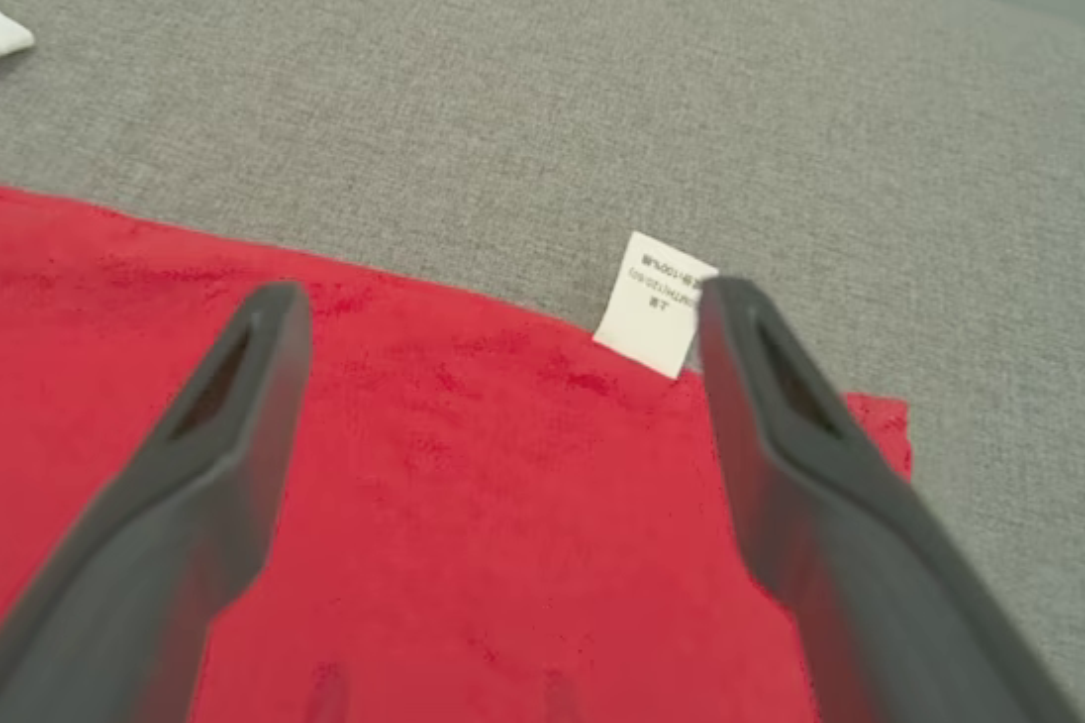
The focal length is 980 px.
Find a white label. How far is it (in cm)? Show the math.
Position in the image: (656, 302)
Edge pixels: (635, 360), (677, 250)
Span in the image = sqrt((677 - 635)^2 + (360 - 250)^2) = 118 px
Real span ≈ 3.1 cm
Distance = focal length * real span / span in the image = 980 * 3.1 / 118 = 25.7 cm
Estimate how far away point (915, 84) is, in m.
0.351
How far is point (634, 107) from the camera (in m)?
0.319
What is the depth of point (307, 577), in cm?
21.8
